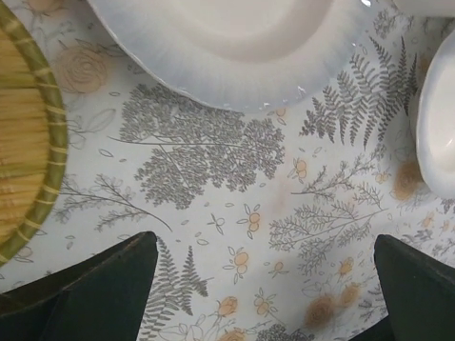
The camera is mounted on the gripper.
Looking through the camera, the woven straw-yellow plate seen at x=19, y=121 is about 19.3 centimeters away.
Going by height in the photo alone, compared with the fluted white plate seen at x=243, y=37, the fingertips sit lower.
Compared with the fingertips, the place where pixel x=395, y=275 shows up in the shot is lower.
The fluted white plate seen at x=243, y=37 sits 16.4 centimeters from the gripper's fingertips.
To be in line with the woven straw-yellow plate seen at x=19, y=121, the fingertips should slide 12.9 centimeters left.
